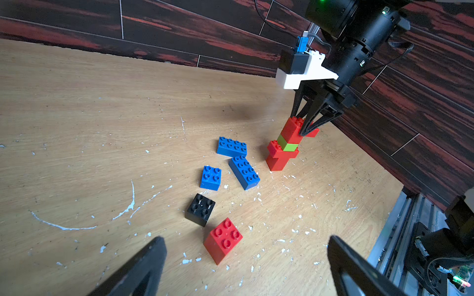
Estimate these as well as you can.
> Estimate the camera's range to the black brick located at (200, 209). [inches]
9.4
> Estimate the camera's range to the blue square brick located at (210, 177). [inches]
11.0
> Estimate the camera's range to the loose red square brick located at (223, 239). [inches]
8.1
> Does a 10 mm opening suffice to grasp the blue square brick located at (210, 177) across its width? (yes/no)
No.
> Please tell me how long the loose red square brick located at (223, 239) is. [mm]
47
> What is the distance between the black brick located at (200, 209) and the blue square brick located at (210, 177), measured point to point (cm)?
5.6
